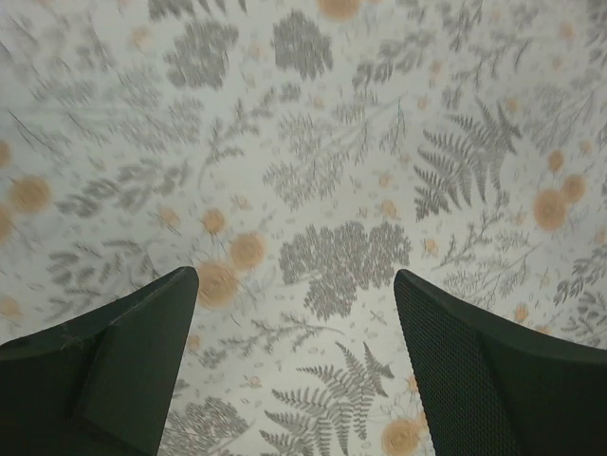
Question: What is the distance between the camera and the spot at pixel (148, 418)? Report lengths in inches.
Answer: 4.1

Question: Estimate depth: the spot at pixel (407, 265). Report lengths in inches.
Answer: 14.3

Question: Depth reading at the spot at pixel (482, 132)? Report lengths in inches.
Answer: 15.1

Question: Estimate depth: the spot at pixel (333, 405). Report lengths in inches.
Answer: 13.6

